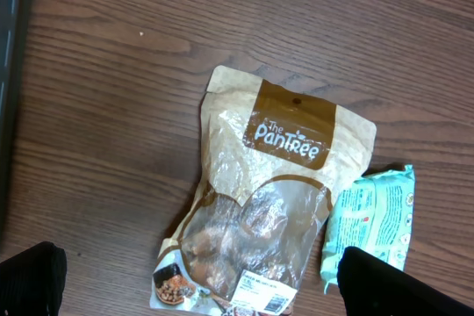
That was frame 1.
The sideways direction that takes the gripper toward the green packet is right.
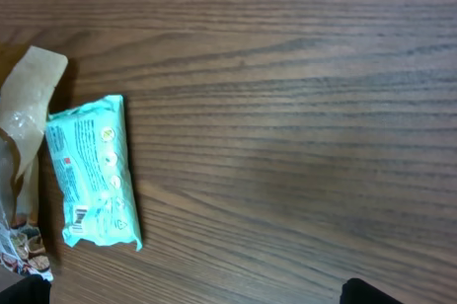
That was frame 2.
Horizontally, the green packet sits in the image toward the left.
